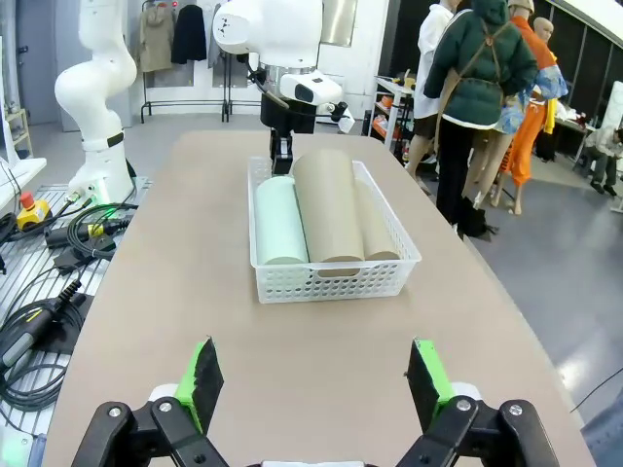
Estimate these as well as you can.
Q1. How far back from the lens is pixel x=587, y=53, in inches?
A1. 135.4 inches

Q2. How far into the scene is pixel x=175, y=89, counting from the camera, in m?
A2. 3.557 meters

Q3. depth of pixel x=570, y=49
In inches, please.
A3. 135.6 inches

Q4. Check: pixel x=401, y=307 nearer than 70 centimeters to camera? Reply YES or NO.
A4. YES

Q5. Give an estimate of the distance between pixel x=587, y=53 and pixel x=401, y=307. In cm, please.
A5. 571.4 centimeters

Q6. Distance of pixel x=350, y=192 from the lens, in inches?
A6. 17.9 inches

